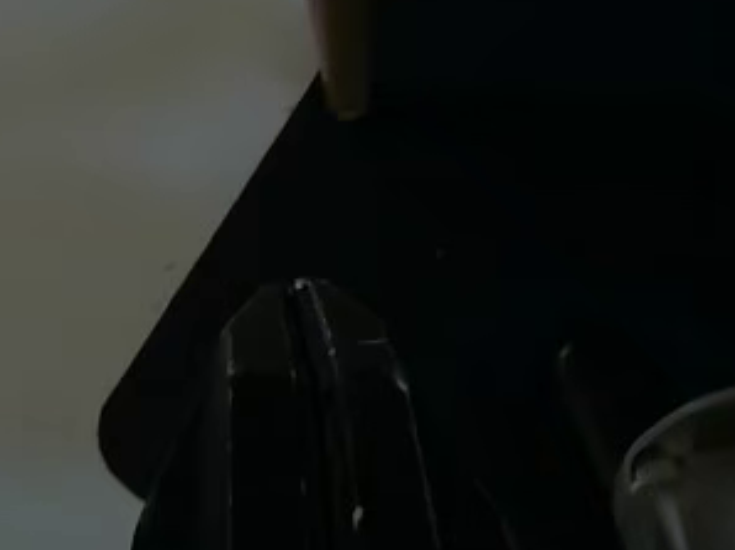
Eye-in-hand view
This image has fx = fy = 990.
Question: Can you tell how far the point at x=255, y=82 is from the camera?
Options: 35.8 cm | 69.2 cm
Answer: 69.2 cm

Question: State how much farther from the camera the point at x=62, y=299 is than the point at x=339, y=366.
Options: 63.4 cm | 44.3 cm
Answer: 63.4 cm

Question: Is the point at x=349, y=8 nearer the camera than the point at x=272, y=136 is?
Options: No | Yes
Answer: Yes

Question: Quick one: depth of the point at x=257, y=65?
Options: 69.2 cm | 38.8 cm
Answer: 69.2 cm

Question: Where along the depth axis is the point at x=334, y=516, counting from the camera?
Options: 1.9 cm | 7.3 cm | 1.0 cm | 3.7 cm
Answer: 7.3 cm

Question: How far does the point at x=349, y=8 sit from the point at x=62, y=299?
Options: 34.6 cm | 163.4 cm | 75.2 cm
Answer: 34.6 cm

